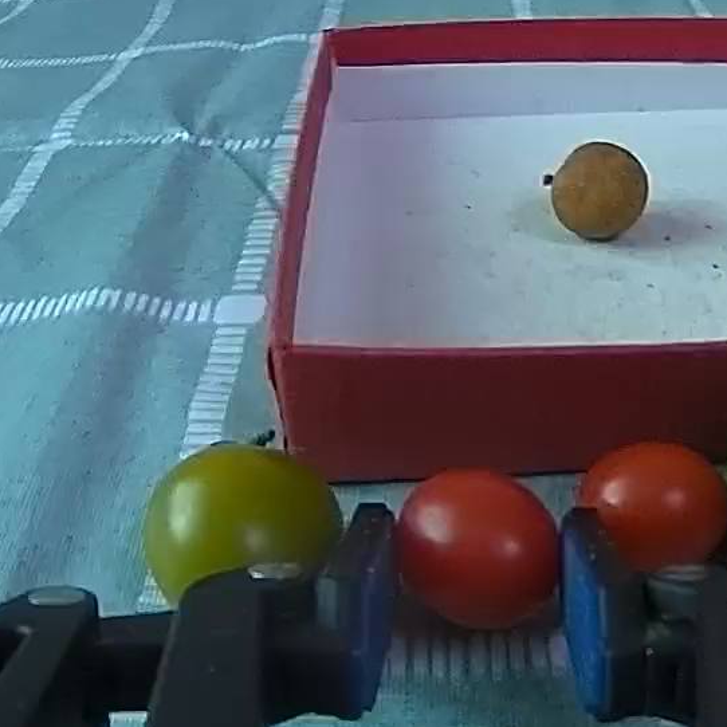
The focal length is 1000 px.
<question>Taking x to grow rightward, would the offset dx = x_object - x_centre for the brown longan at [600, 191] be negative or positive?</question>
<answer>Positive.</answer>
<question>Hooking the brown longan at [600, 191] and towing it leftward across the picture would take it which way, away from the centre or toward the centre?</question>
<answer>Toward the centre.</answer>
